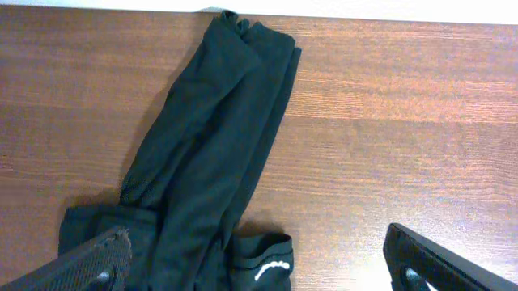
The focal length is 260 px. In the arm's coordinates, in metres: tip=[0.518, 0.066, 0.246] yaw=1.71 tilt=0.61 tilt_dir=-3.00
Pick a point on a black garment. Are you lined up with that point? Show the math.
Black garment: pixel (218, 138)
Spot straight below the gripper: (258, 200)
Offset right in the picture ≈ -0.051 m
Offset up in the picture ≈ 0.078 m
Picture right, in the arm's axes = (cos(yaw), sin(yaw)) = (cos(1.71), sin(1.71)) = (-0.139, 0.990)
Picture up, in the arm's axes = (-sin(yaw), cos(yaw)) = (-0.990, -0.139)
Move = offset right × picture right + offset up × picture up = -0.051 × (-0.139, 0.990) + 0.078 × (-0.990, -0.139) = (-0.070, -0.061) m
New position = tip + move = (0.518, 0.066) + (-0.070, -0.061) = (0.448, 0.005) m
Length of the move = √((-0.070)² + (-0.061)²) = 0.093 m
Lined up (within 0.02 m)? 0.093 ≥ 0.02, so no
